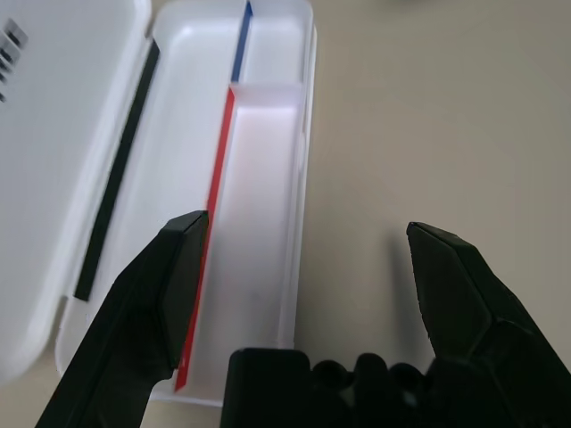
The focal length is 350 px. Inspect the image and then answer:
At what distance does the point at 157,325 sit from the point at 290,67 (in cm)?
14.4

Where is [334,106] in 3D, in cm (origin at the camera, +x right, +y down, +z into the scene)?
(2.3, -4.9, 16.2)

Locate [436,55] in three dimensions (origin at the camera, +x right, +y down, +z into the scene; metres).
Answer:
(0.074, -0.075, 0.167)

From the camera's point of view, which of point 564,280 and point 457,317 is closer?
point 457,317

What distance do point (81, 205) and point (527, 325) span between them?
0.162 meters

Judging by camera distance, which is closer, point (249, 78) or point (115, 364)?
point (115, 364)

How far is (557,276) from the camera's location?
124 mm

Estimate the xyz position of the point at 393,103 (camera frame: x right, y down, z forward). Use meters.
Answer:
(0.049, -0.049, 0.158)

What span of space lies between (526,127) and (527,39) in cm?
5.0

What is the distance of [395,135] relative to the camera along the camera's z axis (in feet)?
0.496

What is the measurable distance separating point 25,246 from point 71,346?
1.66 inches

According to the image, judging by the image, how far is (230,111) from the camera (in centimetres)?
16.5

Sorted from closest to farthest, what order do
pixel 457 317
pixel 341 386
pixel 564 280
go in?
pixel 341 386 → pixel 457 317 → pixel 564 280

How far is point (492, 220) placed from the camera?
13.5 cm

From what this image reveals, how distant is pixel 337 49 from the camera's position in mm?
177

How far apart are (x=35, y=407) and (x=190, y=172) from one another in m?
0.111

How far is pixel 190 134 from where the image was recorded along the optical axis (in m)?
0.170

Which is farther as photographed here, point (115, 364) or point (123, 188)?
point (123, 188)

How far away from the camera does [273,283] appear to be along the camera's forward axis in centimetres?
13.5

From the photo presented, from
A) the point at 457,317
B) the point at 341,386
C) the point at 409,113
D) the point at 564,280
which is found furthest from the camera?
the point at 409,113

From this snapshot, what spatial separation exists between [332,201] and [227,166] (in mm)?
50

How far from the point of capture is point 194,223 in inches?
4.26

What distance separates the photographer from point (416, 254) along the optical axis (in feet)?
0.383
